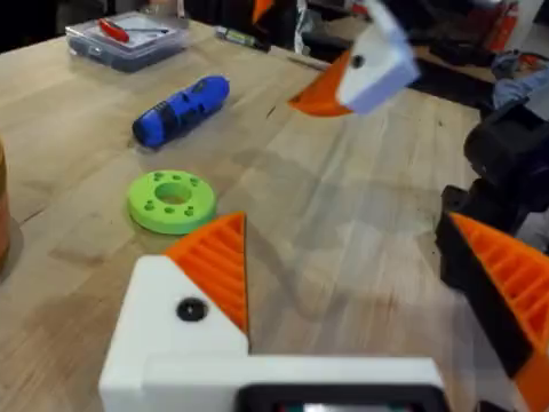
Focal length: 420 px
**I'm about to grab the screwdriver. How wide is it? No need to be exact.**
About 49 mm.

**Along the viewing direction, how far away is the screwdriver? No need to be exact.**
About 542 mm.

